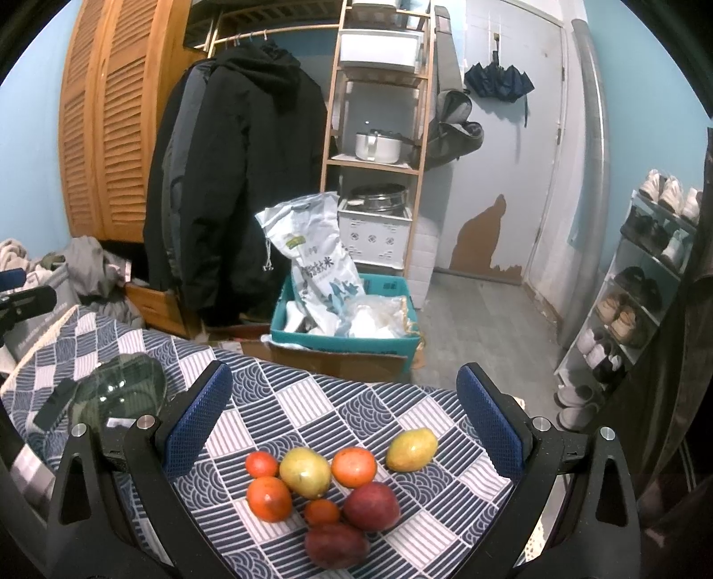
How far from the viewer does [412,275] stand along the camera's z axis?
1.230 m

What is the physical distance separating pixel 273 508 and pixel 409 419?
0.261m

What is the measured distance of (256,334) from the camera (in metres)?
0.913

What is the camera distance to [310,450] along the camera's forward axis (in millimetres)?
324

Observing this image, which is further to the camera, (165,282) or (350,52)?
(165,282)

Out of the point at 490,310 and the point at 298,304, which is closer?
the point at 298,304

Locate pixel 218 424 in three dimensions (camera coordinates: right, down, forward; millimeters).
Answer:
(-200, 216, 364)

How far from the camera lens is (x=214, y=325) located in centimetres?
94.0

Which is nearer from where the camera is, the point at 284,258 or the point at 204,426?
the point at 204,426

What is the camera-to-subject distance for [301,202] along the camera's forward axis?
2.080ft

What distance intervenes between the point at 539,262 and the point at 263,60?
183.2 cm

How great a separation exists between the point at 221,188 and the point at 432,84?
661 millimetres

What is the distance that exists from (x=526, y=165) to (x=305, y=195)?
4.565 ft

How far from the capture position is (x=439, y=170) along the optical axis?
38.72 inches

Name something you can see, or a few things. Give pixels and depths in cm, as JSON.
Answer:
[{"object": "yellow mango", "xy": [411, 449], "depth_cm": 32.6}, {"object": "teal crate", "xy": [343, 343], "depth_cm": 60.9}]

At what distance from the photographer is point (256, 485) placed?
10.24 inches

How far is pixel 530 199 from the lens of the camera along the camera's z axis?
53.89 inches

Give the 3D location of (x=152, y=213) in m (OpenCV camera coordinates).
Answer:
(-0.561, -0.220, 0.639)
